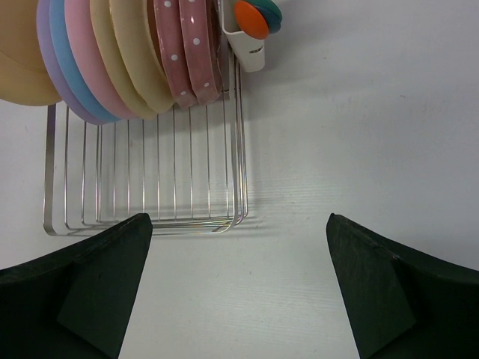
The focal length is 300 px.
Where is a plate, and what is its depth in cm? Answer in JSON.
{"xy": [129, 13], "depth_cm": 31.6}
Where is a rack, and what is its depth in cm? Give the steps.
Pixel: (174, 167)
Edge pixels: (46, 148), (244, 141)
Size in the image = sqrt((244 - 46)^2 + (148 - 141)^2) = 198 px
Actual size: about 30.5 cm
Depth = focal length * actual size / size in the image = 300 * 30.5 / 198 = 46.2 cm
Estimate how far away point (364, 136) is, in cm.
39.6
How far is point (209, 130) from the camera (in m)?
0.47
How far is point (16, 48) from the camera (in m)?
0.35
